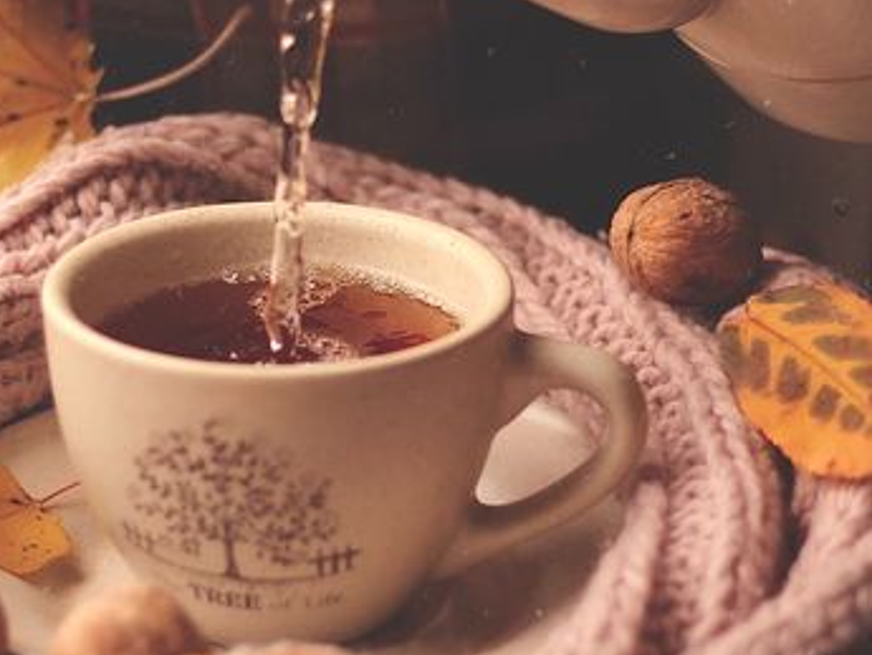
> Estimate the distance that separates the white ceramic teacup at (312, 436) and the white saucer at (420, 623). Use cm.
6.0
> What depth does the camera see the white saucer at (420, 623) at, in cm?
52.7
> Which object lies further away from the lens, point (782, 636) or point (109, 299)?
point (109, 299)
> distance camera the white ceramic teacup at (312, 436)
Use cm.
49.0
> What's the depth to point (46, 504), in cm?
56.8
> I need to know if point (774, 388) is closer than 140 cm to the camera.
yes
